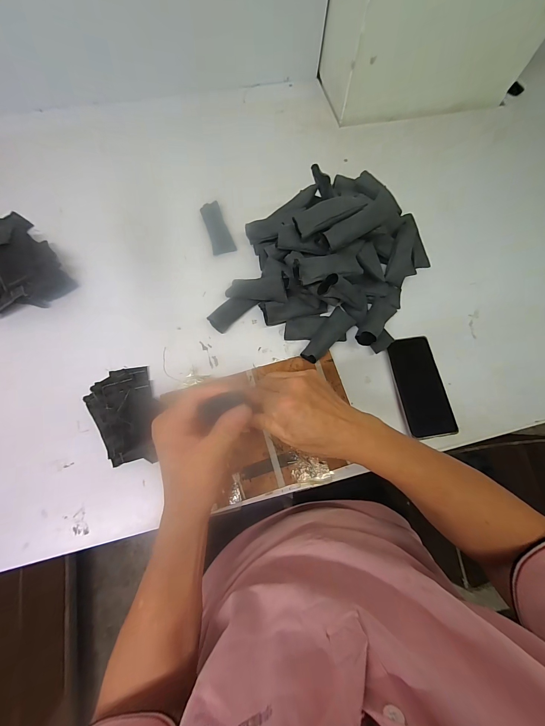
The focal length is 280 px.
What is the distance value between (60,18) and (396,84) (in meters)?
0.697

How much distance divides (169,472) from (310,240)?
37.3 centimetres

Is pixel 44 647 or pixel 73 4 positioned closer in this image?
pixel 73 4

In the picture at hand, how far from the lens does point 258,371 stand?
0.448 metres

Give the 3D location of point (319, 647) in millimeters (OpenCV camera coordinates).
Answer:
(35, 212, 211)

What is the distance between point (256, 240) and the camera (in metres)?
0.505

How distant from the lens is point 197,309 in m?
0.488

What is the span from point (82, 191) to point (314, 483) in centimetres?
72.3

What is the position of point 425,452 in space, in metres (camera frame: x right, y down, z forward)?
(0.145, 0.085, 0.269)

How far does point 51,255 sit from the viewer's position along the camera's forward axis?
0.500 meters

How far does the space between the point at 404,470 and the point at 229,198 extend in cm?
55.5

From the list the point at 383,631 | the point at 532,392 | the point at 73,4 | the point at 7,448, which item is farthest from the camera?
the point at 73,4

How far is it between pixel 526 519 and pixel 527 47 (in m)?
0.909

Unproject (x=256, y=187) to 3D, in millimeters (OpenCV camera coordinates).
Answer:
(-31, -350, 565)

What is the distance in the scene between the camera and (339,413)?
255 mm

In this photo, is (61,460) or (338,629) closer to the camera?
(338,629)

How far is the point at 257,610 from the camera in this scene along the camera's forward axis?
0.825 feet

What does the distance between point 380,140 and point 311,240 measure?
38.9 cm

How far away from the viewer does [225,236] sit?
0.525 m

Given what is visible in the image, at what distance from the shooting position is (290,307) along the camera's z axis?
45.6 cm

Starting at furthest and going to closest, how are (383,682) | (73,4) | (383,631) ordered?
(73,4) > (383,631) > (383,682)

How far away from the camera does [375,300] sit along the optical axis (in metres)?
0.482

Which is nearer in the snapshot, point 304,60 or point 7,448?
point 7,448
